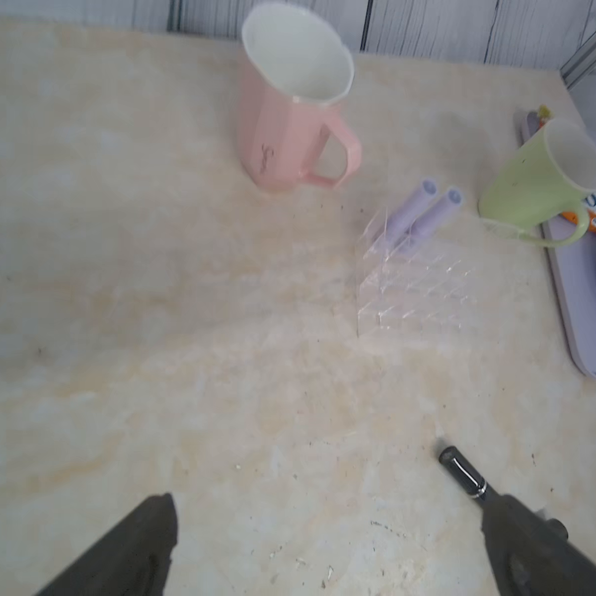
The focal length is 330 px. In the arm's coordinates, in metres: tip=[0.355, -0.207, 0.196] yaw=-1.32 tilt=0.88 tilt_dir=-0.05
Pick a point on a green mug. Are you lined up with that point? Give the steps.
Green mug: pixel (552, 175)
Spot straight below the gripper: (240, 470)
Offset right in the image ≈ 0.260 m
Offset up in the image ≈ 0.244 m
Image right, in the arm's axes = (cos(yaw), sin(yaw)) = (cos(-1.32), sin(-1.32)) = (0.248, -0.969)
Image up, in the arm's axes = (-sin(yaw), cos(yaw)) = (0.969, 0.248)
Move = offset right * image right + offset up * image up = 0.260 * (0.248, -0.969) + 0.244 * (0.969, 0.248) = (0.301, -0.191) m
New position = tip + move = (0.355, -0.207) + (0.301, -0.191) = (0.656, -0.398) m
Length of the move = sqrt(0.301^2 + (-0.191)^2) = 0.356 m
Lined up (within 0.02 m)? 0.356 >= 0.02, so no
